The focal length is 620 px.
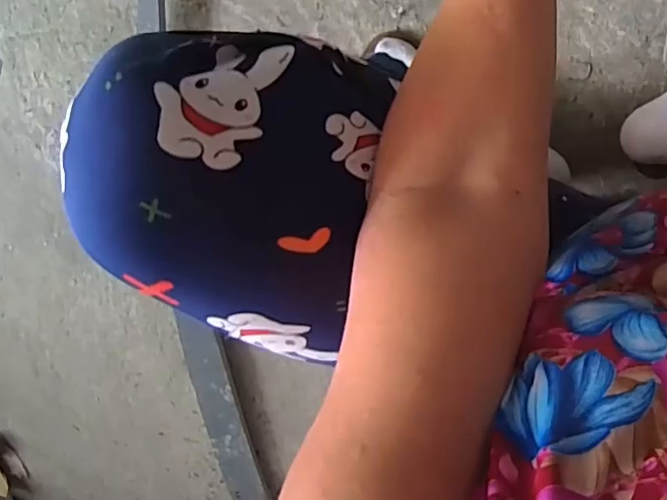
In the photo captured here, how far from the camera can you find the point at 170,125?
233 millimetres

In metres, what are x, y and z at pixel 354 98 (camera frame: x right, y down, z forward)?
(0.009, -0.071, 0.288)

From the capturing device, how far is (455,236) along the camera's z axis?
0.25 m

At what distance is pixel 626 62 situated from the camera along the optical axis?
1.759 ft

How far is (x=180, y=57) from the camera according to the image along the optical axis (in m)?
0.24

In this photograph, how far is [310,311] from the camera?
0.948 feet

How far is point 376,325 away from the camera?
23.3 centimetres

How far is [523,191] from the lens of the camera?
0.877 ft

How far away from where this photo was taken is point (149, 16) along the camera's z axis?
0.56 meters

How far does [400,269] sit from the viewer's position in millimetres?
244
